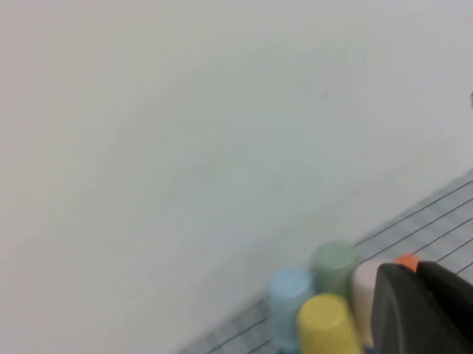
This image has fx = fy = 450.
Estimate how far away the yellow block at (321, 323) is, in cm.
54.8
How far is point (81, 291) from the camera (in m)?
0.638
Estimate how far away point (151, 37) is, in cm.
55.4
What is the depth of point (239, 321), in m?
0.789
